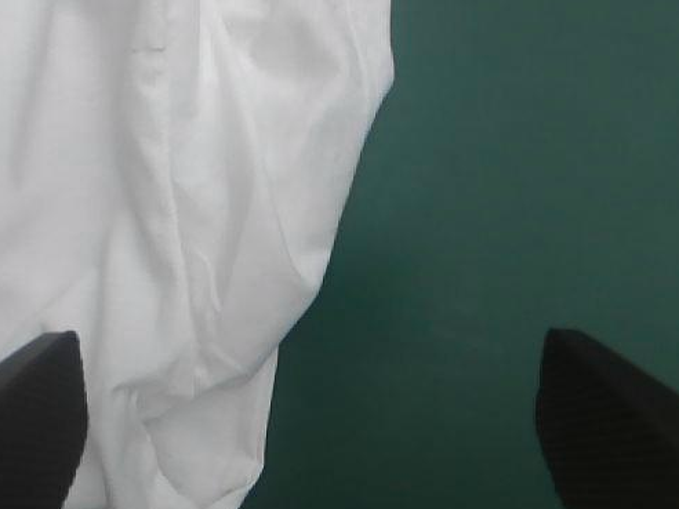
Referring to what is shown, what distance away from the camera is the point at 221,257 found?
10.58 inches

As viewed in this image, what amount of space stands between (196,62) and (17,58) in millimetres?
69

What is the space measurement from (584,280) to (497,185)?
0.172 feet

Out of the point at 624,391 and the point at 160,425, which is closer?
the point at 624,391

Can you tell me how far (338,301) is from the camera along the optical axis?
0.28 meters

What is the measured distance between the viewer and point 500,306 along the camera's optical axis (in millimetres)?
284

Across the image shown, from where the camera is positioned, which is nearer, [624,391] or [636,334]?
[624,391]

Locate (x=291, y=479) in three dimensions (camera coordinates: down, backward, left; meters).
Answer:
(0.089, -0.279, 0.019)

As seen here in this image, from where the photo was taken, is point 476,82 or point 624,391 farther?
point 476,82

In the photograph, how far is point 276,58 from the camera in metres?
0.27

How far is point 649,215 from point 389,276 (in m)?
0.11

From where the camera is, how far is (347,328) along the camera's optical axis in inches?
10.94

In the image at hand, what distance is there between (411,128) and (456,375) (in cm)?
10.1

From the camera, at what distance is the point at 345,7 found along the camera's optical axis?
0.27 meters

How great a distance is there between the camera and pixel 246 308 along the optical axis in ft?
0.89

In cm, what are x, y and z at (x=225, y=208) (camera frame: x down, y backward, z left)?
(-1.8, -26.8, 4.5)

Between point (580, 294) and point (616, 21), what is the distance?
11.2 cm

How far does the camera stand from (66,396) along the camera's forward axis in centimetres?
11.3

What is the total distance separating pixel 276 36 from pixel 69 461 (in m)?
0.20

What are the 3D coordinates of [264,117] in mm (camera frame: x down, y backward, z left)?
(-55, -268, 30)

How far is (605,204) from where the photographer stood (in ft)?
0.94
